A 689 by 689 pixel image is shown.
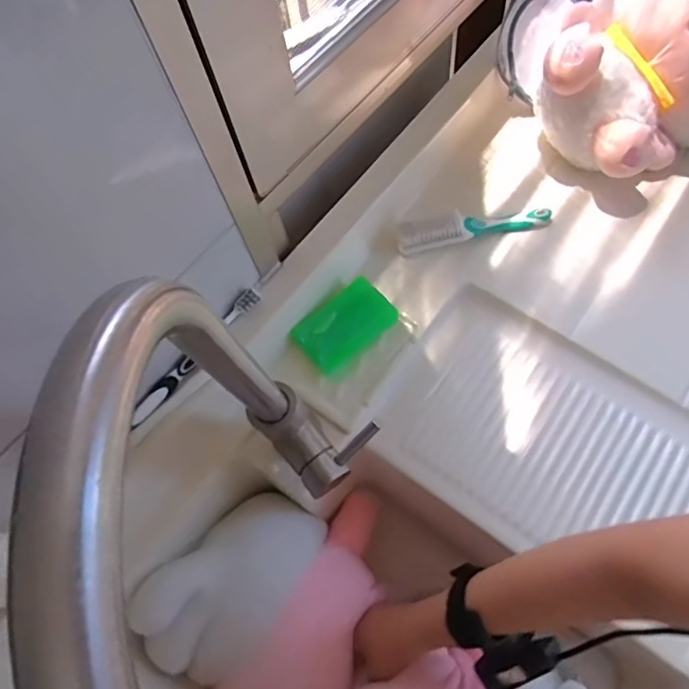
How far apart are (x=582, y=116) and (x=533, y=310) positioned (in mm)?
234

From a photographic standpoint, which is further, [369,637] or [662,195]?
[662,195]

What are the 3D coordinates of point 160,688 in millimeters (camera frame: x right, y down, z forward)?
(-173, 327, 551)

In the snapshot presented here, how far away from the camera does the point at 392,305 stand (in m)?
0.612

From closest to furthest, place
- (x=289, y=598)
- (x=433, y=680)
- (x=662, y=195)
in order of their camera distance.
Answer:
(x=433, y=680) < (x=289, y=598) < (x=662, y=195)

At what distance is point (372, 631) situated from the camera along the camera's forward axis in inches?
22.07

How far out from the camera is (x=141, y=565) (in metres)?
0.547

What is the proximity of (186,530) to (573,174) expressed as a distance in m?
0.605

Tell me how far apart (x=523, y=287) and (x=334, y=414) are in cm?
26.6

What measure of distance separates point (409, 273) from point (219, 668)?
45.1cm

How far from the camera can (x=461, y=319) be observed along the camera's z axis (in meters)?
0.617

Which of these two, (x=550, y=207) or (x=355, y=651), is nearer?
(x=355, y=651)

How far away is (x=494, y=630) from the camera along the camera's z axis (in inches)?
17.21

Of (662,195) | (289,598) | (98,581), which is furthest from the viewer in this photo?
(662,195)

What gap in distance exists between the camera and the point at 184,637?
22.08 inches

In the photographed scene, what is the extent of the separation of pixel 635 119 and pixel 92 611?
67.7 centimetres

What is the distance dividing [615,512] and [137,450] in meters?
0.497

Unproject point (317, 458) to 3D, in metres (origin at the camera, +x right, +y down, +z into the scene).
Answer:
(-0.023, 0.102, 0.500)

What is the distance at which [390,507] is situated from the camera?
0.683 m

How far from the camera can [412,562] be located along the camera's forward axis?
67.0 cm

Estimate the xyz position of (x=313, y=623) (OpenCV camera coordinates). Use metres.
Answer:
(-0.030, 0.288, 0.582)

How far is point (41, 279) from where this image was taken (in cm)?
74.2

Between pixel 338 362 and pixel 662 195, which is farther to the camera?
pixel 662 195
